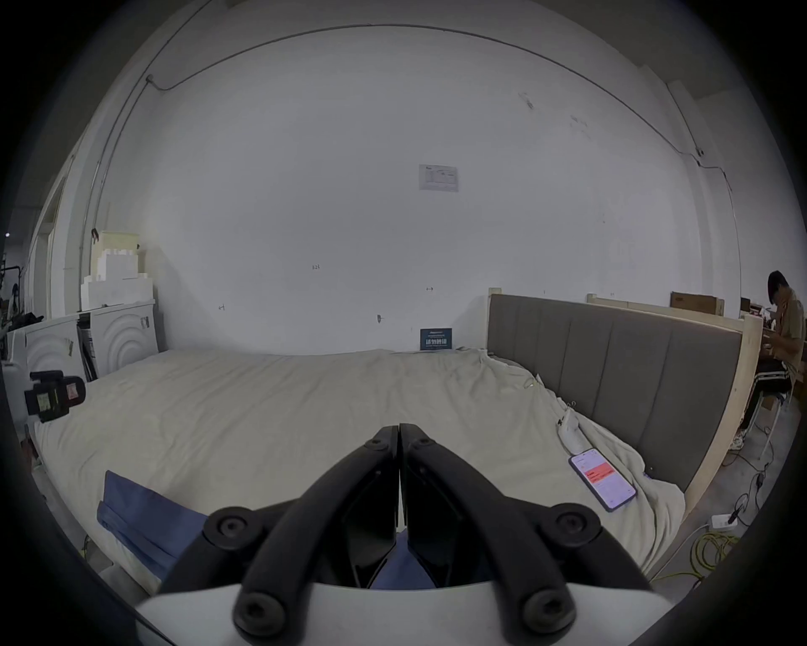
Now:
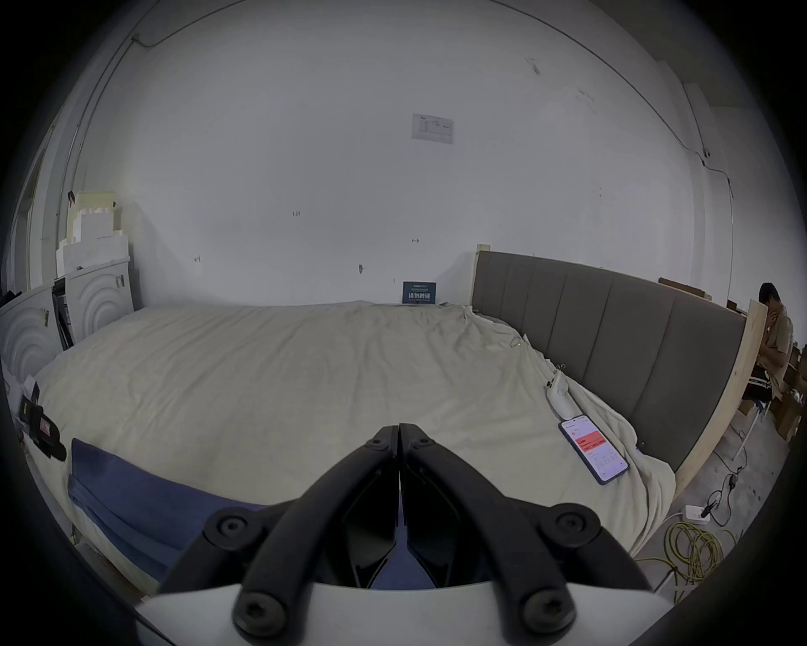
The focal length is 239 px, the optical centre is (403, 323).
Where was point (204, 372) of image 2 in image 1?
[234, 418]
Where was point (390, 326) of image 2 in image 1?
[409, 374]
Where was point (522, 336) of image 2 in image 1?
[535, 376]
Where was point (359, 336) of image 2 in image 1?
[380, 385]
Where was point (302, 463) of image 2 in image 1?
hidden
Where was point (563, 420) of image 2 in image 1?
[572, 455]
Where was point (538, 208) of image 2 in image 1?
[545, 245]
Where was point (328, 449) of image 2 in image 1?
hidden
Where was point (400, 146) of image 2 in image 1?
[409, 198]
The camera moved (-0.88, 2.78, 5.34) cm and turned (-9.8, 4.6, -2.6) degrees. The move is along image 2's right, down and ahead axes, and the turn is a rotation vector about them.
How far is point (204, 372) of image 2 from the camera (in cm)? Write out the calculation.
Same point in image 1: (234, 418)
Lens distortion: too large to triangulate
Depth by eye: about 46.0 cm
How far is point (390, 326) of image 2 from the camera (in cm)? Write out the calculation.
Same point in image 1: (409, 374)
Lens distortion: small
Without the rotation = (409, 374) rotated by (9.8, -4.6, 2.6) degrees = (388, 332)
Disparity in y = 332 - 326 = 6 px, too small to triangulate
Depth by eye: about 87.0 cm
